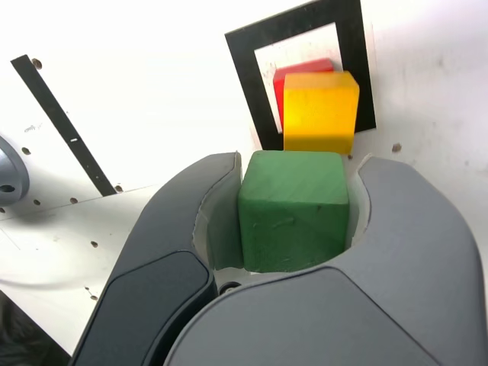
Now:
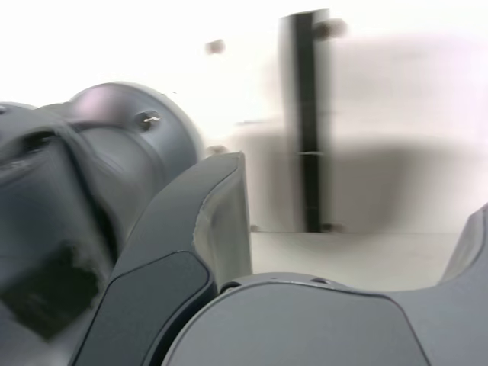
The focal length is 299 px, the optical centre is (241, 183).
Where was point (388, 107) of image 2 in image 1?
[91, 100]
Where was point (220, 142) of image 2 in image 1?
[22, 144]
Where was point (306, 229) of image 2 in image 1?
[102, 193]
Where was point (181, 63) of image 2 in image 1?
out of view
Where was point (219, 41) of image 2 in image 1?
out of view
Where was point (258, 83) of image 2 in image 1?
[19, 103]
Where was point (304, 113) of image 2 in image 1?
[52, 115]
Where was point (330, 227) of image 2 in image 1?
[114, 188]
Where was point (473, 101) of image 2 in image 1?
[129, 86]
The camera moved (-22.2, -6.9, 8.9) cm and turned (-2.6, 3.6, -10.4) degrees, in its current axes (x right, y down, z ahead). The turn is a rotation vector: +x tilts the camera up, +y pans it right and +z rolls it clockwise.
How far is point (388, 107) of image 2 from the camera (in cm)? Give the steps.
Same point in image 1: (91, 100)
Lens distortion: small
With the camera's turn undone = (91, 100) rotated by (2.6, -3.6, 10.4) degrees = (84, 53)
Shift in x = 84 - 388 = -304 px
Pixels from centre = 84 - 241 = -157 px
Depth = (focal length * move right - pixels from centre * move ahead) / shift = (299 * (-22.2) - (-157) * 8.9) / (-304) = (-6637.8 - (-1397.3)) / (-304) = -5240.5 / (-304) = 17.2 cm
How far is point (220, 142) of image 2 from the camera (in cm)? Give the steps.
Same point in image 1: (22, 144)
Lens distortion: small
With the camera's turn undone = (22, 144) rotated by (2.6, -3.6, 10.4) degrees = (2, 85)
Shift in x = 2 - 220 = -218 px
Pixels from centre = 2 - 241 = -239 px
Depth = (focal length * move right - pixels from centre * move ahead) / shift = (299 * (-22.2) - (-239) * 8.9) / (-218) = (-6637.8 - (-2127.1)) / (-218) = -4510.7 / (-218) = 20.7 cm
